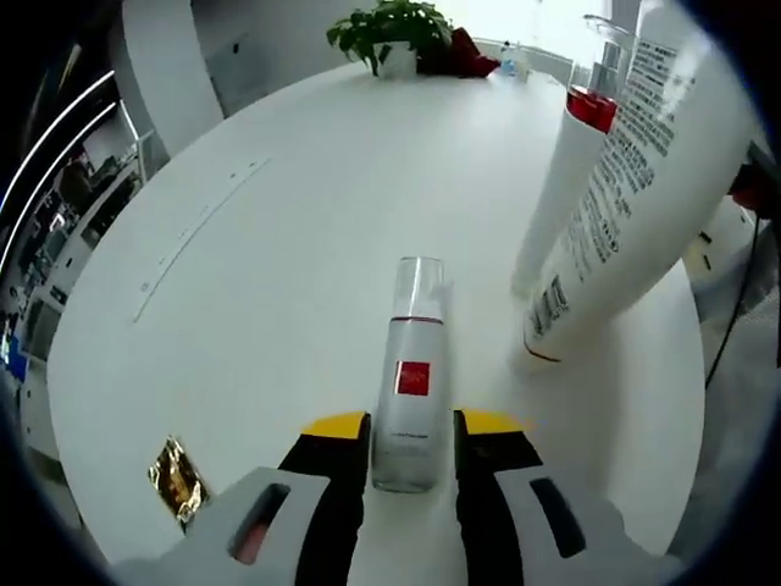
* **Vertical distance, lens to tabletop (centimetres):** 14.3
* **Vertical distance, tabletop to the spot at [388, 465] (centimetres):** 2.9
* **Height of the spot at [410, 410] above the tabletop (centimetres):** 2.9
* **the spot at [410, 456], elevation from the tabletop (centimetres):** 2.9
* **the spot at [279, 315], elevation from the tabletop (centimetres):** 0.0
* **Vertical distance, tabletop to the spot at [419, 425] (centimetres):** 2.9
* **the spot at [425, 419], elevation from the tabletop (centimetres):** 2.8
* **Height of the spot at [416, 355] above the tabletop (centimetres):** 2.9
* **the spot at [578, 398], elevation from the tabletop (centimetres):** 0.0
